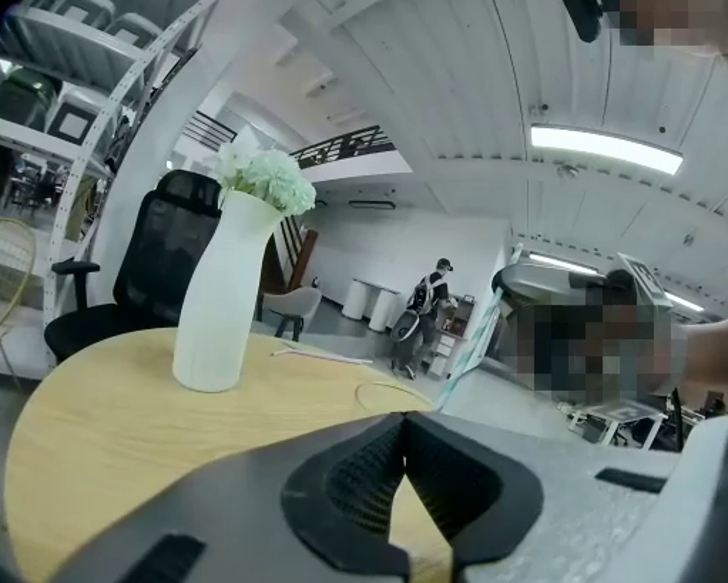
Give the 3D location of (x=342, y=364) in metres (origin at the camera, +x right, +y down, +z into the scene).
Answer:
(-0.055, 0.175, 0.508)

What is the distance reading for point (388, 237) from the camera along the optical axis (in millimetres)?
4315

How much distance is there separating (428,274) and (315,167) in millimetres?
3397

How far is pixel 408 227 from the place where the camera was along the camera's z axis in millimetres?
4106

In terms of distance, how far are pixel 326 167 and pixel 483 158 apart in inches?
122.62

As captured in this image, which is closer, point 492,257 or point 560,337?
point 560,337

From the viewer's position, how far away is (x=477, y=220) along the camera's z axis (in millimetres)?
3357

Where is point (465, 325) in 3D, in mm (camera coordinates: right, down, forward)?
(1621, 545, 3188)

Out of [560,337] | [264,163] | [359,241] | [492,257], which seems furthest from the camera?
[359,241]

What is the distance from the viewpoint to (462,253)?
3420mm

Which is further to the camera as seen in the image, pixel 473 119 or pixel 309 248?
pixel 309 248

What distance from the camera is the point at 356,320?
412.3 cm

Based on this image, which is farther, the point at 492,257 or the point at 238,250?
the point at 492,257

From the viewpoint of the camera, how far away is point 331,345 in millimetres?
2415

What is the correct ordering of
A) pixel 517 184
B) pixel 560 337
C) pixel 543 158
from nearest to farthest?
pixel 560 337, pixel 543 158, pixel 517 184

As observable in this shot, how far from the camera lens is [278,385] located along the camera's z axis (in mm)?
316

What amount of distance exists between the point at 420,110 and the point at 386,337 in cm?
312.3

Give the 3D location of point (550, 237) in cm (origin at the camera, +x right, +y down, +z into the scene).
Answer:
(320.8, -102.9, 289.9)

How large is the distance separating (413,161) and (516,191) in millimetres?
1480

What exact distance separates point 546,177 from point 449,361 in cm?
280.9

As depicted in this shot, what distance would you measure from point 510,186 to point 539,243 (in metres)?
1.635

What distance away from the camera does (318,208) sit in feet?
18.848

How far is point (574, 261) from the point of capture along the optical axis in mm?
2708
